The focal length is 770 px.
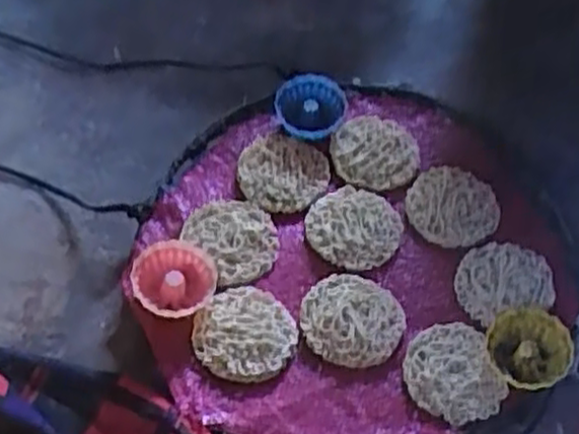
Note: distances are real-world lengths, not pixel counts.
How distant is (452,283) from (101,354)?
0.912ft

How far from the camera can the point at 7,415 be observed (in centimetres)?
53.3

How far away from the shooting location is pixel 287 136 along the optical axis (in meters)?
0.666

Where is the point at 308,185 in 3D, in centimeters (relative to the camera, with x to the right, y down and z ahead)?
(1.6, -2.7, 65.3)

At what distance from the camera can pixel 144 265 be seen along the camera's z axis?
0.597 metres

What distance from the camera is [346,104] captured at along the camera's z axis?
706 millimetres

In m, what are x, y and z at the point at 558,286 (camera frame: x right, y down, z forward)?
(0.214, 0.055, 0.605)

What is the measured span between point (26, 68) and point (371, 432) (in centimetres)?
45.0

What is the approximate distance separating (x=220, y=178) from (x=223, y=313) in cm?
13.6

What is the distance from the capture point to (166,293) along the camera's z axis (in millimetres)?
588

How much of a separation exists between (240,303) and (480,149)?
0.908ft

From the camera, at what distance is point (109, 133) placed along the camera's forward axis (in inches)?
28.65

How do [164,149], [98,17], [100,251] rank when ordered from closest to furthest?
[100,251] → [164,149] → [98,17]

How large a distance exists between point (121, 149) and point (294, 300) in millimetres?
236

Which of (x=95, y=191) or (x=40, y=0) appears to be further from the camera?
(x=40, y=0)

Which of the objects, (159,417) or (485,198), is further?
(485,198)

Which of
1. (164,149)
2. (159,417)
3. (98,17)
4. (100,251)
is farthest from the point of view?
(98,17)

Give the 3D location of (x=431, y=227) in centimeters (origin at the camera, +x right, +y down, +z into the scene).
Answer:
(11.5, 0.9, 62.3)

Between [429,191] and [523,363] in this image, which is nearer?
[523,363]

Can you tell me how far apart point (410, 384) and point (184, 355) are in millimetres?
169

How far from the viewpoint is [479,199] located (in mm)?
635

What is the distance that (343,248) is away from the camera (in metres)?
0.616

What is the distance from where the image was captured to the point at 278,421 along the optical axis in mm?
550
